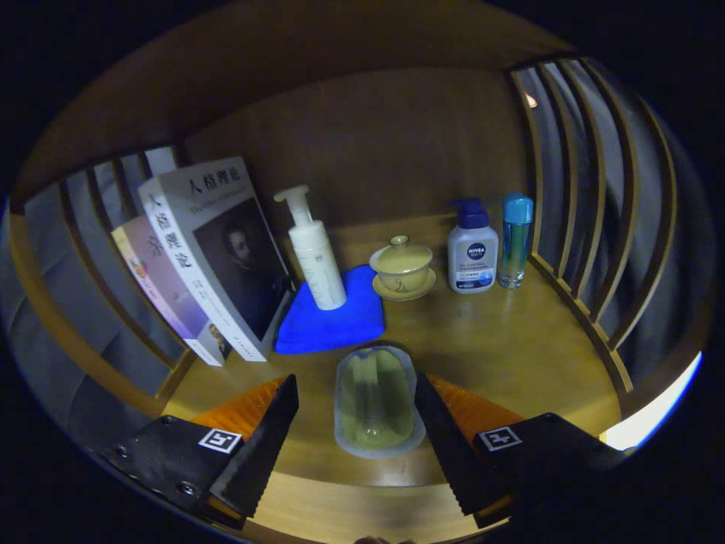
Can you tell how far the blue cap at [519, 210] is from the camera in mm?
235
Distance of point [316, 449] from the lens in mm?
163
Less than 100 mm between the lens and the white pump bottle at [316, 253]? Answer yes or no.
no
